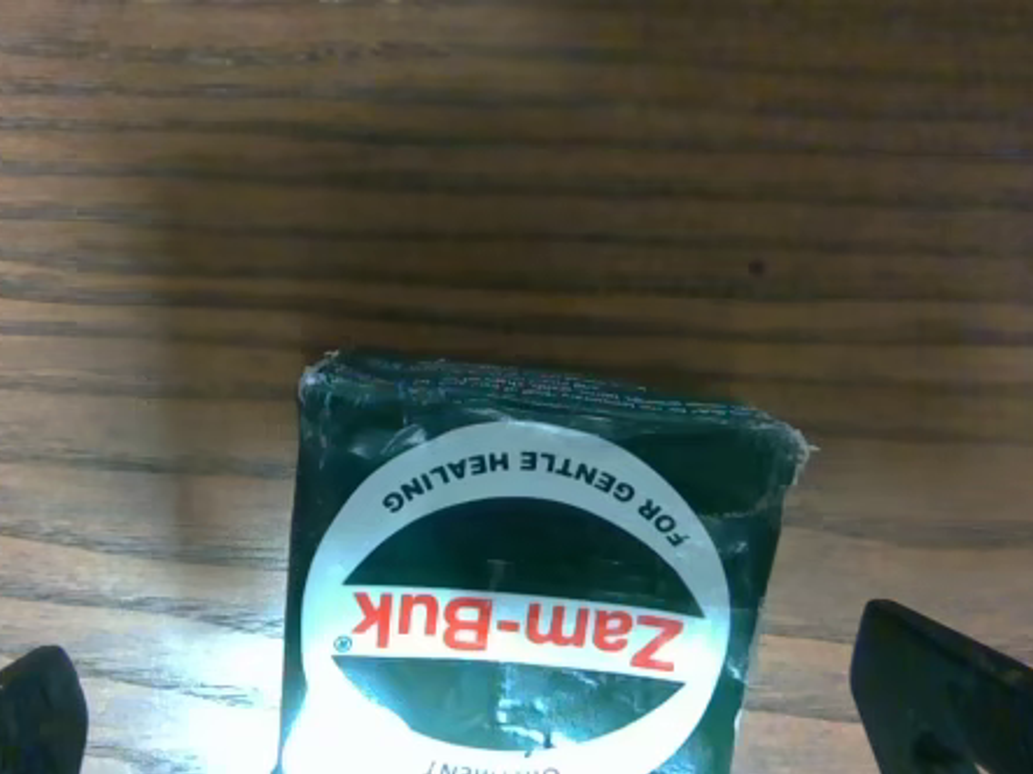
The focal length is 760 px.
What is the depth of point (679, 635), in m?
0.097
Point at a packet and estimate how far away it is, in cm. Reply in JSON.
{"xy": [535, 528], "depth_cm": 9.5}
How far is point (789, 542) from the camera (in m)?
0.120
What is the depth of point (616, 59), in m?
0.108
